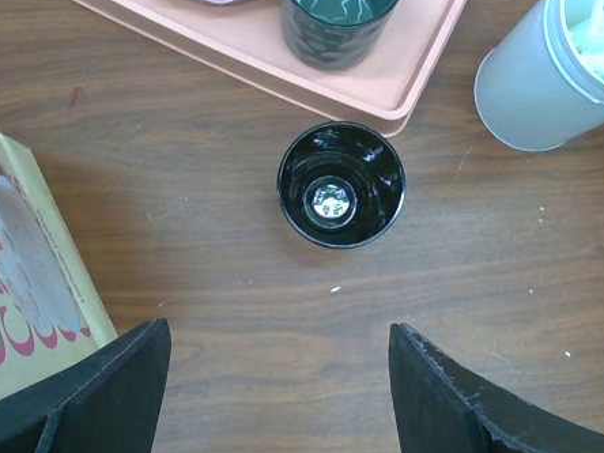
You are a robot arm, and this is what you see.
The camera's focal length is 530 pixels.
Q1. I need the actual distance from pixel (x=448, y=316) to pixel (x=193, y=34), not the on-screen one.
A1. ~32.2 centimetres

Q2. Is pixel (x=172, y=367) nearer the camera than pixel (x=589, y=442), or is it the reverse?
A2. pixel (x=589, y=442)

Q3. Need depth of pixel (x=551, y=188) from the camera.
A3. ~47.4 centimetres

Q4. i need the depth for pixel (x=340, y=139)
A4. ~39.2 centimetres

Q5. What's the z-distance of pixel (x=448, y=316) from the camera?
A5. ~46.1 centimetres

Q6. For this image, determine the depth of pixel (x=193, y=34).
A6. ~44.3 centimetres

Q7. Tell me the distance between the camera and pixel (x=2, y=215).
A7. ~33.0 centimetres

